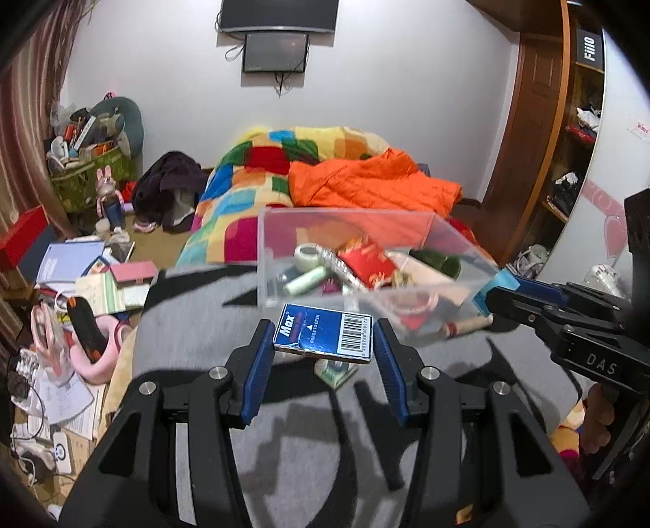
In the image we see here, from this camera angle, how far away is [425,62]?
1.315m

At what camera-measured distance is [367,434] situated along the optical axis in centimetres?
15.7

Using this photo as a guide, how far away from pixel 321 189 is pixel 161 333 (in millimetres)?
525

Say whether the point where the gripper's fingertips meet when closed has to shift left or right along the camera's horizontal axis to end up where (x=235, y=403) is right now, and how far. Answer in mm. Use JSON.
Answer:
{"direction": "left", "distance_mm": 27}

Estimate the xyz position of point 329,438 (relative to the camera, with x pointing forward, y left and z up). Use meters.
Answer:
(0.153, -0.003, -0.132)

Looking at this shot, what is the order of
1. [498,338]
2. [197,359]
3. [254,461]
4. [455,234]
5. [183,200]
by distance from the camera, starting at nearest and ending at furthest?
[254,461] < [197,359] < [498,338] < [455,234] < [183,200]

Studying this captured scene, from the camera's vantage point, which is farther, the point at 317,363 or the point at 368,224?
the point at 368,224

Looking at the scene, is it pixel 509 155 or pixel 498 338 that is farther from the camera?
pixel 509 155

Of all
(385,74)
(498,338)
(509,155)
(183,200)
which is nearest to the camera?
(498,338)

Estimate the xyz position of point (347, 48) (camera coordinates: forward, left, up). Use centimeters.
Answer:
(121.0, -14.9, 144.1)

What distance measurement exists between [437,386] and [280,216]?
0.268 m

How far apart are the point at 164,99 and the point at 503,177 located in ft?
9.406

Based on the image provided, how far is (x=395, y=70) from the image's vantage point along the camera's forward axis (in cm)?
135.3

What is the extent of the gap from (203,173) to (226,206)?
366 millimetres

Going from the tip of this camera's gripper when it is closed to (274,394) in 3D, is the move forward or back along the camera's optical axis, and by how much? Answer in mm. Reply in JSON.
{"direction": "forward", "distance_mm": 49}

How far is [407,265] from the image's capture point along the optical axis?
304 millimetres

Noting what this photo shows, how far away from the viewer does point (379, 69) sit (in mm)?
1341

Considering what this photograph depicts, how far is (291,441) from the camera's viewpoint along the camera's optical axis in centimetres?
14.8

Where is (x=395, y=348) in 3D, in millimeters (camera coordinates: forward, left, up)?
(90, -27, -33)

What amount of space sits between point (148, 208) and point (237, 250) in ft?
2.044

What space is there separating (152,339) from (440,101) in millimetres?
2213

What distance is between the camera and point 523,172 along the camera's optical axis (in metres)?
1.557

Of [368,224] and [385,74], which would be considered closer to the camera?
[368,224]

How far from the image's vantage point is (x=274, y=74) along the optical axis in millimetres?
1264

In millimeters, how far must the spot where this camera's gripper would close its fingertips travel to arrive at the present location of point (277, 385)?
96

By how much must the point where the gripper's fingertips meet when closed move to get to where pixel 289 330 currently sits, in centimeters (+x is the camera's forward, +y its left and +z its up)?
(-1.7, 1.6, 0.3)

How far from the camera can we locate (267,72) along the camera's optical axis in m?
1.242
